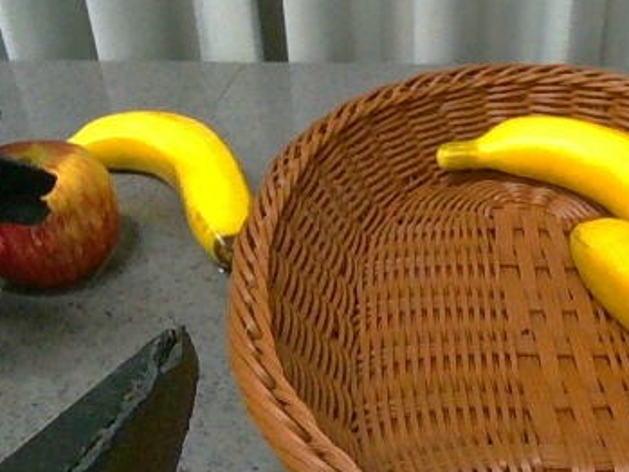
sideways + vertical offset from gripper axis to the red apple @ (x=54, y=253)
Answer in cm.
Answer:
It's 17.6 cm left and 13.0 cm down in the gripper's frame.
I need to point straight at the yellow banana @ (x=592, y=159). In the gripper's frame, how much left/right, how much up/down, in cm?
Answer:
Shift 9.1 cm right and 11.4 cm down.
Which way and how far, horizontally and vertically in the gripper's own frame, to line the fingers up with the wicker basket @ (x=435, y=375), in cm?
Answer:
Move 0.3 cm right and 14.7 cm down.
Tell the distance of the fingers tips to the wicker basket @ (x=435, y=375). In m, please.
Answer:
Around 0.203 m to the wicker basket @ (x=435, y=375).
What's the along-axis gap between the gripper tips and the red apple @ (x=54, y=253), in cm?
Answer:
Roughly 20.0 cm.
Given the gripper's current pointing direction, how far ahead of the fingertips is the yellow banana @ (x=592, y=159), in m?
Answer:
0.267 m more.
